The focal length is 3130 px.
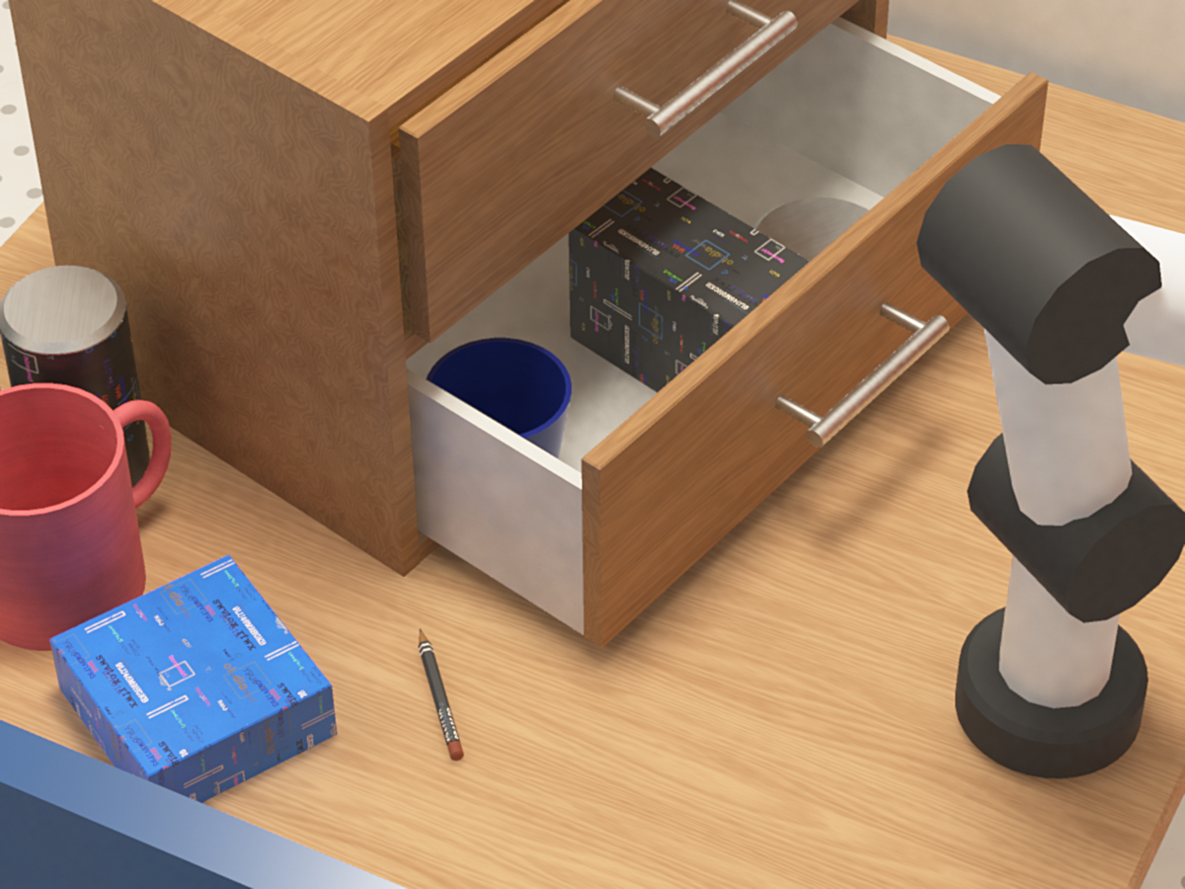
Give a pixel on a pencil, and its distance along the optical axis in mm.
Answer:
(439, 697), 1578 mm

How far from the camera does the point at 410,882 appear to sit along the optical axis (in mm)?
1507

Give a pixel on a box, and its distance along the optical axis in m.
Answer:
[196, 684], 1.542 m

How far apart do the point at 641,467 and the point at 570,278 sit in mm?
213

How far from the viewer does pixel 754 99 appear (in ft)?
6.078

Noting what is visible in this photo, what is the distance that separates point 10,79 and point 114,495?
1.418 m

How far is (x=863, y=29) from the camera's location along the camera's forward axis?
69.56 inches

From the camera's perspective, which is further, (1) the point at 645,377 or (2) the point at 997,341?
(1) the point at 645,377

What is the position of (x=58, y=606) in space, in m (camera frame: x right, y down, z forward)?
(-0.270, 0.082, 1.587)

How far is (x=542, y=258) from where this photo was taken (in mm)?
1792

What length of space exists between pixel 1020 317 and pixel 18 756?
511 mm

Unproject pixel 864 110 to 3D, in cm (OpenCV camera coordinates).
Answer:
(15.6, -19.1, 179.4)

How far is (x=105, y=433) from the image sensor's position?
1603mm

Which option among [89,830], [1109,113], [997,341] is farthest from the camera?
[1109,113]

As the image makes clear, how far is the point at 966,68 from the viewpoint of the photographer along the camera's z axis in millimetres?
1933

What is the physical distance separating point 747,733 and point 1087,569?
8.65 inches

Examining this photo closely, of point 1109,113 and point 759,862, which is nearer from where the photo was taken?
point 759,862

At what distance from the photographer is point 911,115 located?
69.66 inches

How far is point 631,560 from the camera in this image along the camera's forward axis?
156.8 centimetres
